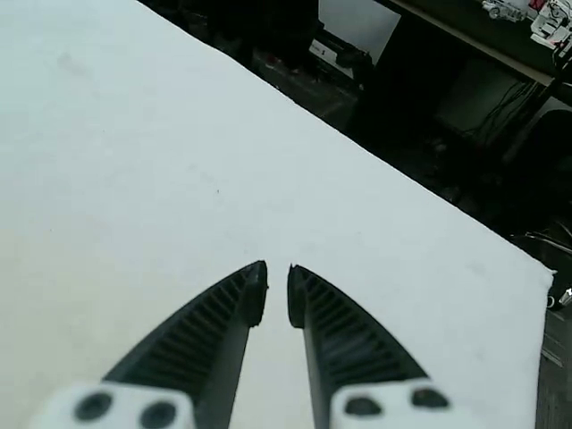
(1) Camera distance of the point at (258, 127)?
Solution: That's 40cm.
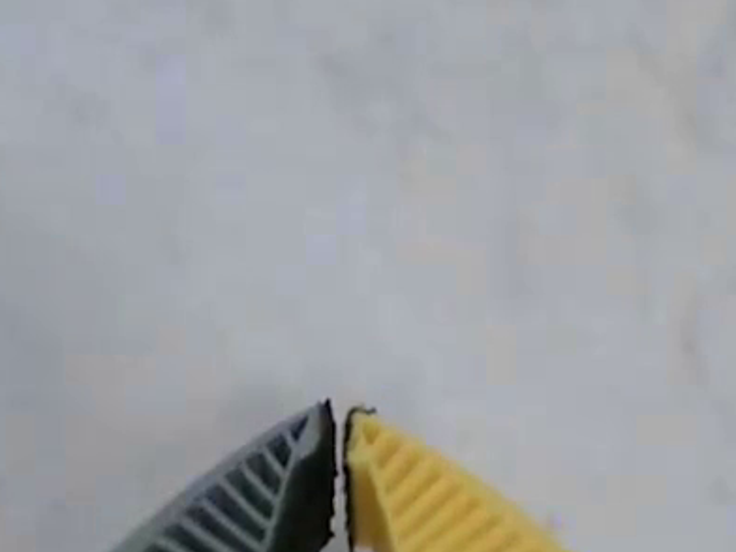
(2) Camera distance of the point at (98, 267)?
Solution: That's 16cm.
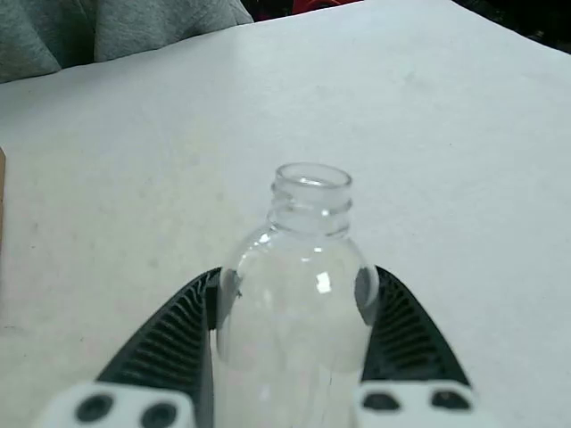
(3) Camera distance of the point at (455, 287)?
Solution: That's 23cm.
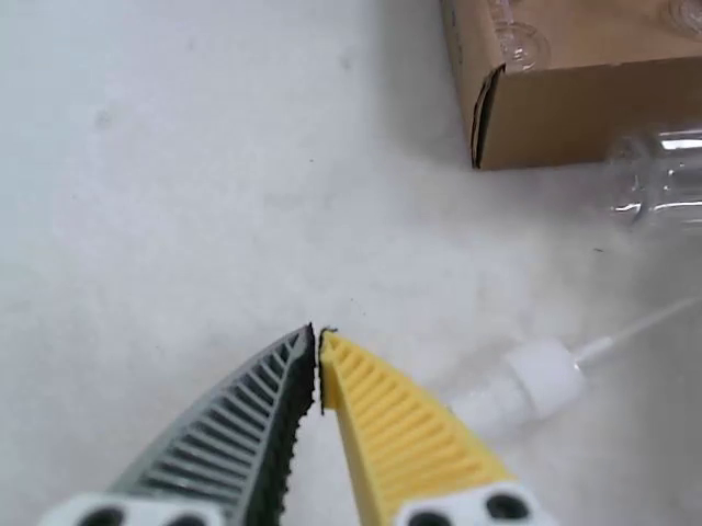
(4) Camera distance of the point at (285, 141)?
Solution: That's 24cm.
